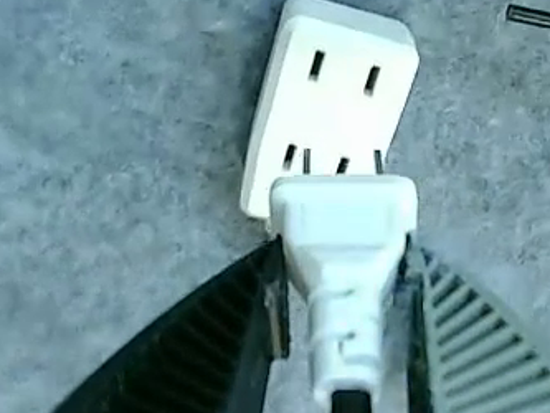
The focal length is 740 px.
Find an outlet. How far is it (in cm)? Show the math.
Pixel: (337, 73)
Edges: (258, 100), (391, 138)
Size in the image = √((391 - 258)² + (138 - 100)²) = 138 px
Physical size ≈ 3.1 cm
Distance from the camera = focal length × physical size / size in the image = 740 × 3.1 / 138 = 16.6 cm
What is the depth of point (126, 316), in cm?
19.5
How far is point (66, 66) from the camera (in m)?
0.171
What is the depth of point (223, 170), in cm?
18.3
